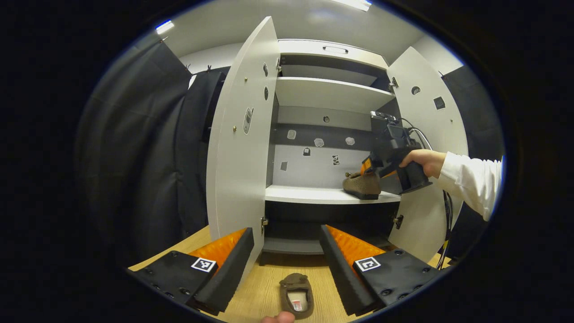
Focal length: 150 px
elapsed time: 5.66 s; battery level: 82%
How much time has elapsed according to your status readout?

5.66 s

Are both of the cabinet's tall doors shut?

No, they are open.

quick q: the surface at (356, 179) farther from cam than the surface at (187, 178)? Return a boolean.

False

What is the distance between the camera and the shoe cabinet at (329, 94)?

0.553 metres

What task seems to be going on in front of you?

Shoes seem to be getting put away on a cabinet shelf.

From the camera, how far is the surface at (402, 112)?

0.379 metres

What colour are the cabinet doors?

The cabinet doors are white.

